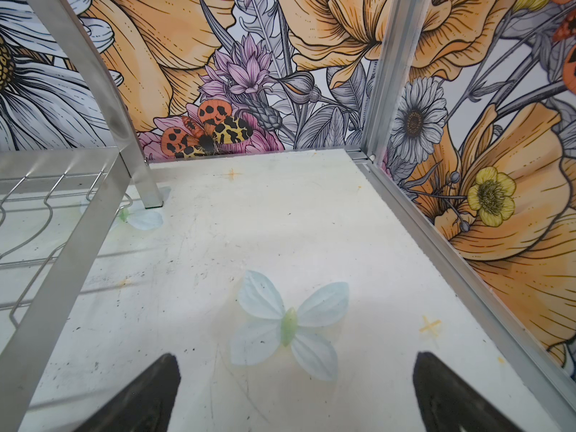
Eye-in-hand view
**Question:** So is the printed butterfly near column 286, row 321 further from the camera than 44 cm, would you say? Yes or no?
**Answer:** no

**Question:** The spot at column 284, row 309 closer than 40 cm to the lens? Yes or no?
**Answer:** yes

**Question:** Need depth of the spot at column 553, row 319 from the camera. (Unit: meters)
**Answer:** 0.226 m

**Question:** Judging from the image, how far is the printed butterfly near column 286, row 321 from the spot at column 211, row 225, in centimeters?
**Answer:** 14.3 cm

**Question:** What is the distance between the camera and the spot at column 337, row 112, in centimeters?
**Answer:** 45.4 cm

